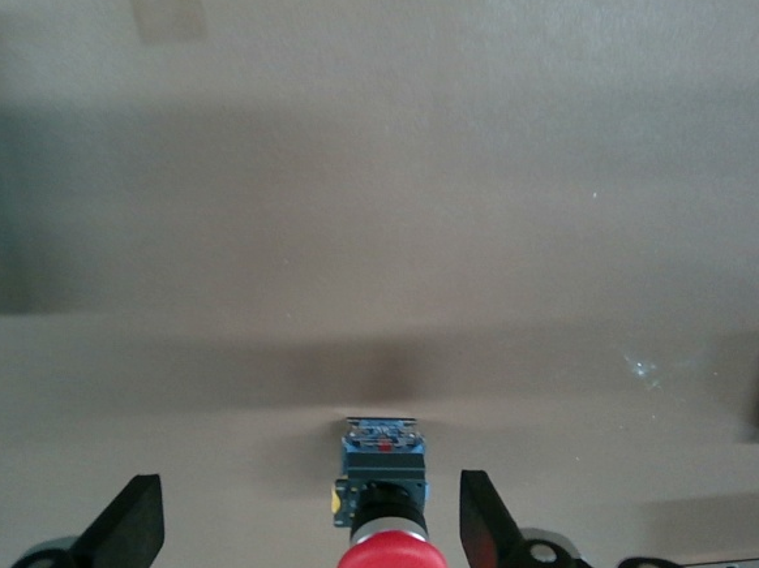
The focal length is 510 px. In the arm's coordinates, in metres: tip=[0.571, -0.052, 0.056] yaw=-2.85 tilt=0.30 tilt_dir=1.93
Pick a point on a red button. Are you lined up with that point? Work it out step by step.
Red button: at (390, 549)
Going straight down, the gripper lands at: (318, 375)
Offset right in the picture ≈ 0.024 m
Offset up in the picture ≈ -0.023 m
Picture right, in the arm's axes = (cos(yaw), sin(yaw)) = (cos(-2.85), sin(-2.85)) = (-0.958, -0.287)
Picture up, in the arm's axes = (-sin(yaw), cos(yaw)) = (0.287, -0.958)
Move = offset right * picture right + offset up * picture up = 0.024 * (-0.958, -0.287) + (-0.023) * (0.287, -0.958) = (-0.030, 0.015) m
Target = tip + move = (0.571, -0.052) + (-0.030, 0.015) = (0.541, -0.037) m
Length of the move = sqrt((-0.030)^2 + 0.015^2) = 0.034 m
Lined up (within 0.02 m)? 0.034 >= 0.02, so no
